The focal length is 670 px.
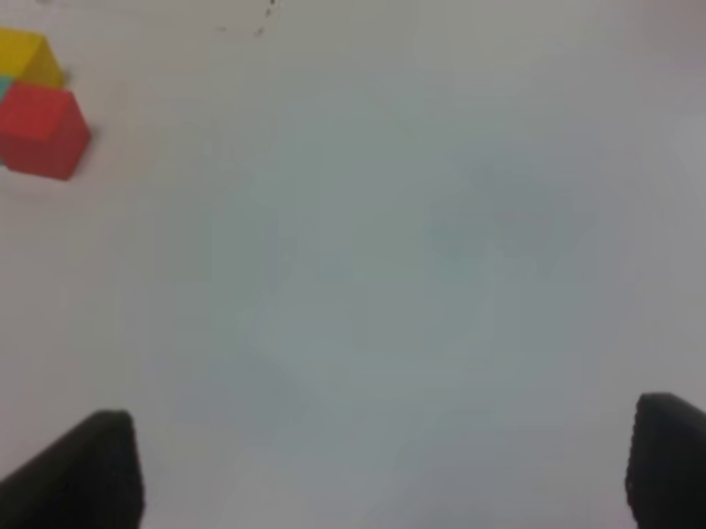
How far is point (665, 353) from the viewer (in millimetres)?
322

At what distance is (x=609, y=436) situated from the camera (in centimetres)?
29.8

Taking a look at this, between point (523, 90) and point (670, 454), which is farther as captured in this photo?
point (523, 90)

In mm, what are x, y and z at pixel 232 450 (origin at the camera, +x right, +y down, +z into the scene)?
(-52, 77, 282)

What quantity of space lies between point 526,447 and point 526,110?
0.667ft

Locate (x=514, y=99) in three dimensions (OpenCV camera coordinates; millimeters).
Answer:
(95, -99, 404)

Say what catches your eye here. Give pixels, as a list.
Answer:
- red block [43, 131]

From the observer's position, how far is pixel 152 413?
11.35 inches

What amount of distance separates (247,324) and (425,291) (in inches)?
3.44

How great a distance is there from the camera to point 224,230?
0.34 metres

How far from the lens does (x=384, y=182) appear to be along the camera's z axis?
1.191ft

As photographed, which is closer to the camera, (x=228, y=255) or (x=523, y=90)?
(x=228, y=255)

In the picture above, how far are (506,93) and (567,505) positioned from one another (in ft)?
0.78

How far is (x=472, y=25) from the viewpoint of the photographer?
435 mm

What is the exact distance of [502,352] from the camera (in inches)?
12.41

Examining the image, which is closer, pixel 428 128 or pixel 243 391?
pixel 243 391

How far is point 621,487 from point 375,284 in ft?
0.46

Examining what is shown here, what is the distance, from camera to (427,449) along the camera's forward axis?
28.8 cm
